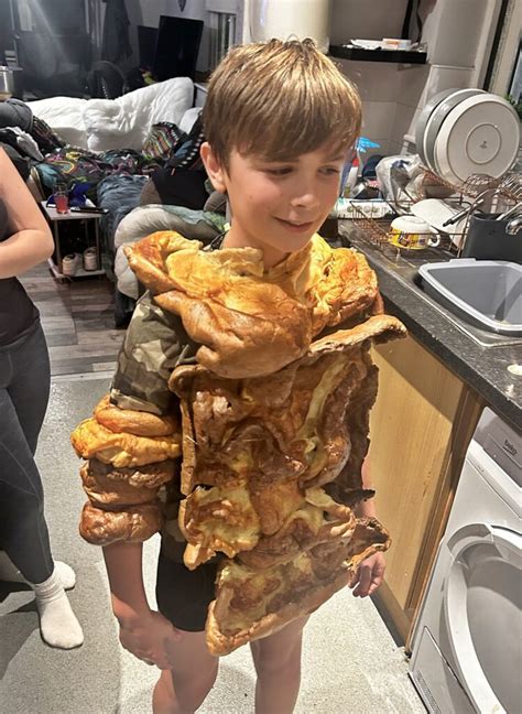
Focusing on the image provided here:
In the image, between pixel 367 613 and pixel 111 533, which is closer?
pixel 111 533

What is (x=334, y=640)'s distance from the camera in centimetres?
168

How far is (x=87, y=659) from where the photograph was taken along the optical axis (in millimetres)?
1572

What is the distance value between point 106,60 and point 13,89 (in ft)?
3.02

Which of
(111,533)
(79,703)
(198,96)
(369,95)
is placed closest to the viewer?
(111,533)

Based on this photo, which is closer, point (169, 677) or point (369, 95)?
point (169, 677)

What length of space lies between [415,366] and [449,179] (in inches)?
28.1

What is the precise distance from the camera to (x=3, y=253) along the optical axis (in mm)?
1191

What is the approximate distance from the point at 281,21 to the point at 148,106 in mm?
3478

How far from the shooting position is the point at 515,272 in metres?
1.66

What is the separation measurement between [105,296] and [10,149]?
123cm

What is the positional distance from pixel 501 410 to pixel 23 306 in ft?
3.29

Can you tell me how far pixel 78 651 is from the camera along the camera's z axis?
159cm

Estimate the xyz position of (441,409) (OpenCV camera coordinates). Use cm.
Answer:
(42, 12, 143)

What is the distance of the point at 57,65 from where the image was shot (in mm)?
5828

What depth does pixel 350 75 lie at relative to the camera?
2.31m

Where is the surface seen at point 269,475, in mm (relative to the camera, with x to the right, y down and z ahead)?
(10, 138, 721)

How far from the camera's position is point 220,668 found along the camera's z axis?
1568mm

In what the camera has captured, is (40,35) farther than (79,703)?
Yes

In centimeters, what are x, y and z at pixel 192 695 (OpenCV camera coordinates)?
(-12, 59, 107)

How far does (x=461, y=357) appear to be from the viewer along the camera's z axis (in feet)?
4.28

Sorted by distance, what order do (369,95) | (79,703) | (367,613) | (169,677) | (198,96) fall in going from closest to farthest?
(169,677) → (79,703) → (367,613) → (369,95) → (198,96)

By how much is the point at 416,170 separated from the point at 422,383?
983mm
